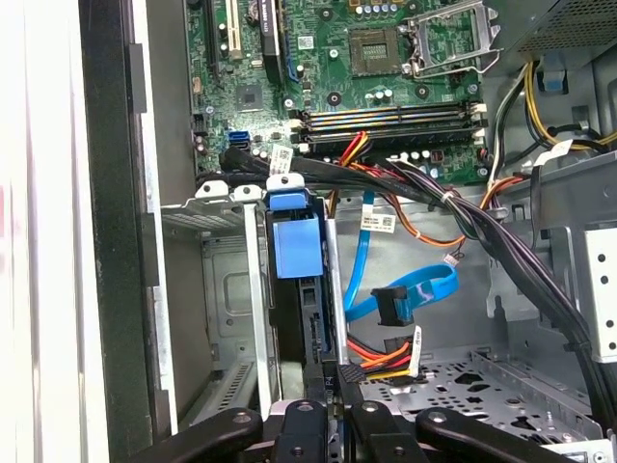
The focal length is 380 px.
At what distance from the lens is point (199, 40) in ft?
1.062

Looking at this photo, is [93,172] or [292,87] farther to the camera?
[292,87]

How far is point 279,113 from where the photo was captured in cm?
32.2

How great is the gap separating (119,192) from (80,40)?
0.069 metres

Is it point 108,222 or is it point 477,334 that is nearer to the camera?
point 108,222

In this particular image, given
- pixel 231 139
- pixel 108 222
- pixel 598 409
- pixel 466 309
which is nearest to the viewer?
pixel 108 222

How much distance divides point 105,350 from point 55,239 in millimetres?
231

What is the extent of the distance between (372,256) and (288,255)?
172mm

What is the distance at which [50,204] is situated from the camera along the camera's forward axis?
1.107 ft

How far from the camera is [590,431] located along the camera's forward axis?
183 millimetres

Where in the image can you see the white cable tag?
(378,222)

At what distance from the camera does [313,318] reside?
0.592 ft

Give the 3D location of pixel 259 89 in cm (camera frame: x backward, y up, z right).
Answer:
(-32.2, 12.4, -3.9)

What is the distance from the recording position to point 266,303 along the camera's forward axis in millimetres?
182

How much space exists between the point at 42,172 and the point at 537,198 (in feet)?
1.307

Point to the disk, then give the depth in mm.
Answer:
(307, 319), 180 mm

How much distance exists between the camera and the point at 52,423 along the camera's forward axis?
32.8 cm

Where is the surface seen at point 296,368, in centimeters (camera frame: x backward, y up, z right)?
(-17.9, -6.2, -0.5)

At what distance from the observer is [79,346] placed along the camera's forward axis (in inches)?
13.03
